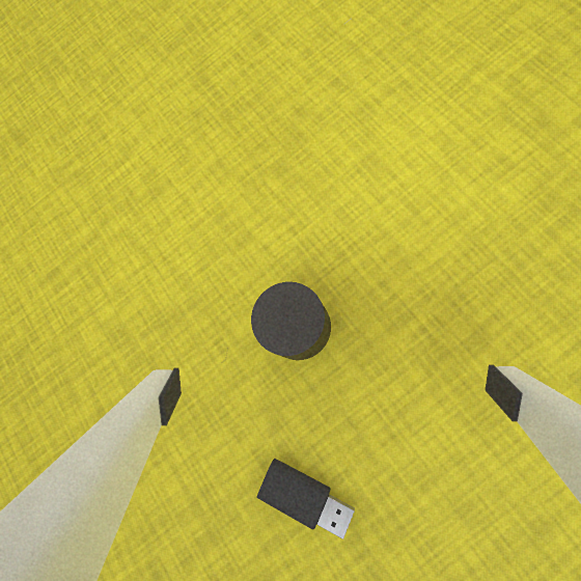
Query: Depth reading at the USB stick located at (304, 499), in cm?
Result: From where the picture was taken, the USB stick located at (304, 499) is about 17.2 centimetres away.
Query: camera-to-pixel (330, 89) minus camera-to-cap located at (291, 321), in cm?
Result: Seen from the camera, pixel (330, 89) lies further off than the cap located at (291, 321) by about 5.3 centimetres.
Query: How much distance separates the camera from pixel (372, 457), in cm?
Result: From the lens, pixel (372, 457) is about 17.9 centimetres away.
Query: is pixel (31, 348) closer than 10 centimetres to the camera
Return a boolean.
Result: false
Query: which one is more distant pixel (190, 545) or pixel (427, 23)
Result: As for pixel (190, 545) and pixel (427, 23), the farther away is pixel (427, 23).
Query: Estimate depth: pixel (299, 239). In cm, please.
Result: Looking through the camera, pixel (299, 239) is about 20.8 centimetres away.
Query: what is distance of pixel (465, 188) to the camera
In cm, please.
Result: The range from the camera to pixel (465, 188) is 19.8 centimetres.
